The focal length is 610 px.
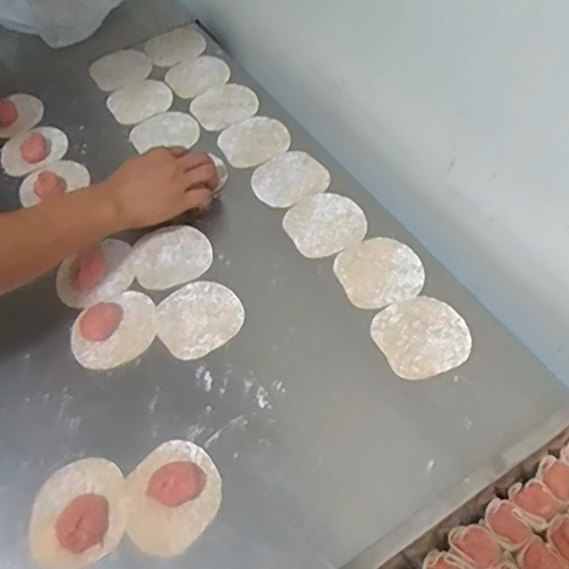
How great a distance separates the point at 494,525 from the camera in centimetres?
46.5

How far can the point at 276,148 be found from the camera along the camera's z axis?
726mm

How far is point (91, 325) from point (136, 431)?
0.119 m

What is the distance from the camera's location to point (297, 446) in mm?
538

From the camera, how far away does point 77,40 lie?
34.22 inches

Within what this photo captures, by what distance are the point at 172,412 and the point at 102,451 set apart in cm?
6.7

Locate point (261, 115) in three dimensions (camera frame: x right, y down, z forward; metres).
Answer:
(-0.029, -0.215, 0.768)

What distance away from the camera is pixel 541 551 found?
452mm

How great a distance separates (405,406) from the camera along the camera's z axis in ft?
1.800

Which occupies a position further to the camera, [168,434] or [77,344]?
[77,344]

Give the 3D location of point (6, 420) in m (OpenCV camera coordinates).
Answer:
(-0.255, 0.124, 0.562)

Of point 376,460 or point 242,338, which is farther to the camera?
point 242,338

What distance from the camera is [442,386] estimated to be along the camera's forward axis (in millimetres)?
554

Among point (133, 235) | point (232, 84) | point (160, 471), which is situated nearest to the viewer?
point (160, 471)

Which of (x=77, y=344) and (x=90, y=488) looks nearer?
(x=90, y=488)

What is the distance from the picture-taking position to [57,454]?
1.782 ft

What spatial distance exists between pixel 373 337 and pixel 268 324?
0.101 m

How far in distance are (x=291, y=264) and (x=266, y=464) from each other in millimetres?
205

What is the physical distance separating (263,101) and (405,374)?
0.404m

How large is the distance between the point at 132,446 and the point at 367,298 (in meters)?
0.257

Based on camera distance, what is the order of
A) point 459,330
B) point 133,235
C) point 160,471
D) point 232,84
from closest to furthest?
point 160,471
point 459,330
point 133,235
point 232,84

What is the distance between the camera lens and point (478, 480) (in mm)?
463

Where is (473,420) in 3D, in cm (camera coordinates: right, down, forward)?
(16.1, 11.5, 53.9)
